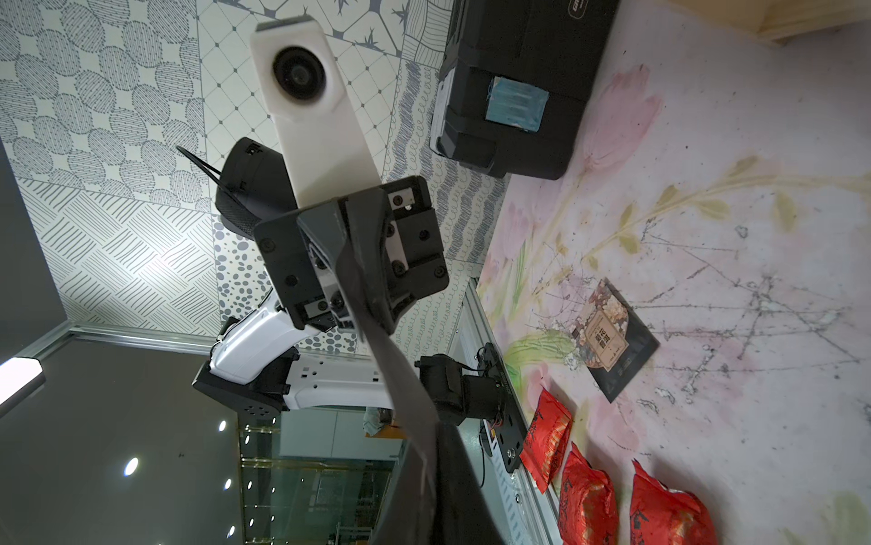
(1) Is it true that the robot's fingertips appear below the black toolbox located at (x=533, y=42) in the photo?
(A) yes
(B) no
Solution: (A) yes
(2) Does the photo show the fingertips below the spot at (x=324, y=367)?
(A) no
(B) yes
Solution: (B) yes
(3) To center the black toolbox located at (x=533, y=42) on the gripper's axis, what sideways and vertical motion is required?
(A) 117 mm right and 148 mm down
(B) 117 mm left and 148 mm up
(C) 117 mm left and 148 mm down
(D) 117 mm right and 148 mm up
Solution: (D) 117 mm right and 148 mm up
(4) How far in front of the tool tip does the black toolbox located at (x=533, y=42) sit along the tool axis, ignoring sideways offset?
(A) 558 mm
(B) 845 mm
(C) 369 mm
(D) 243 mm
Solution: (C) 369 mm
